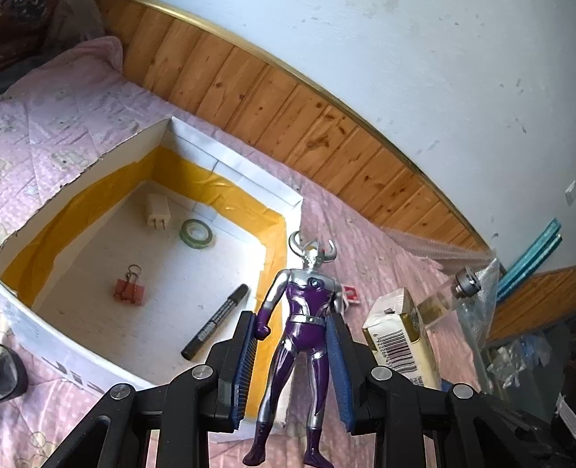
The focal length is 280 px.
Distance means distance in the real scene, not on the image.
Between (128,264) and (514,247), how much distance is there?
50.88 inches

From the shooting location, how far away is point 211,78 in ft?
1.934

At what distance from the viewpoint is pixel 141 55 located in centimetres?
53.2

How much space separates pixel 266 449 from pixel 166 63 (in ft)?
2.596

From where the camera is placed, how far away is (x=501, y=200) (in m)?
0.760

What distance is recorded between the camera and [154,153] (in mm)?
350

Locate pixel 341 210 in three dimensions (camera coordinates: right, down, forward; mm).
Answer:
(149, -67, 756)

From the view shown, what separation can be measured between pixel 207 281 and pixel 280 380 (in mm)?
254

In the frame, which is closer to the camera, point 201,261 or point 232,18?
point 201,261

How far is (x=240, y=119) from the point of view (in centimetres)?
65.8

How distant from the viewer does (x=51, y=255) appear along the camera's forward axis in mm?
183

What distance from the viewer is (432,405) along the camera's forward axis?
0.062m

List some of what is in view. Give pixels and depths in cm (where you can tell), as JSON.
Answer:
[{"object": "white charger", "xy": [157, 213], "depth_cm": 33.9}, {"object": "red binder clip", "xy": [130, 290], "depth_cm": 25.6}, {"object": "green tape roll", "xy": [197, 231], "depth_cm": 38.0}, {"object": "white cardboard box", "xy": [42, 332]}, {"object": "black marker", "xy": [217, 321], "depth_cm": 29.8}]

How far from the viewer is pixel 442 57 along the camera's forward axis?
52.0 cm

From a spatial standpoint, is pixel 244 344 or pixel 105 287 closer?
pixel 244 344

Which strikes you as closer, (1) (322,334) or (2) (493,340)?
(1) (322,334)

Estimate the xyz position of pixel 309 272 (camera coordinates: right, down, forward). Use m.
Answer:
(0.010, 0.018, 0.131)

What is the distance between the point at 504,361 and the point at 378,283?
4.918 ft
